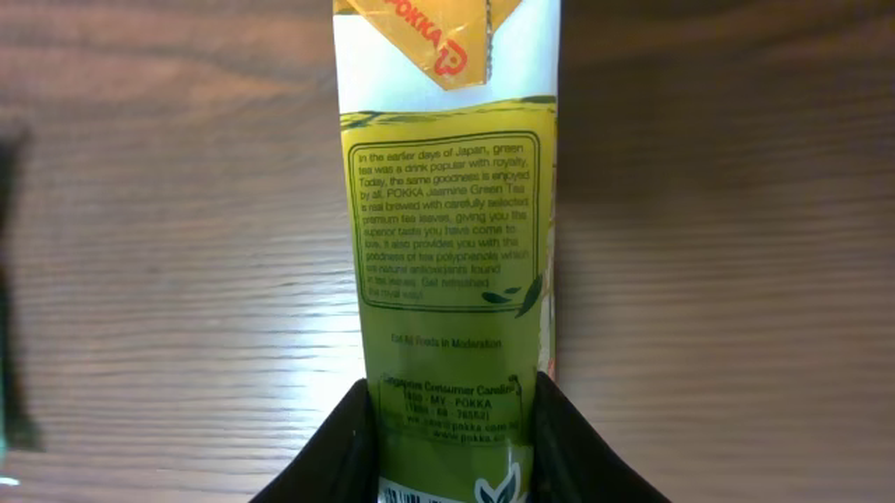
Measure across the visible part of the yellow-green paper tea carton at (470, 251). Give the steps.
True size ≈ 3.5 cm
Edges: (354, 251), (553, 251)
Size in pixels = 553 - 354 = 199 px
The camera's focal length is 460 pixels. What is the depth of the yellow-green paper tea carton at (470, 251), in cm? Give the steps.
Distance from the camera = focal length * true size / size in pixels = 460 * 3.5 / 199 = 8.1 cm
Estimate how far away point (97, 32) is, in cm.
15.0
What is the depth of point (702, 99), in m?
0.14
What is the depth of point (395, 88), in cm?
7.6
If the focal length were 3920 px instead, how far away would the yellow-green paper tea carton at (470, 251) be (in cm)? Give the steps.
Distance from the camera = focal length * true size / size in pixels = 3920 * 3.5 / 199 = 68.9 cm
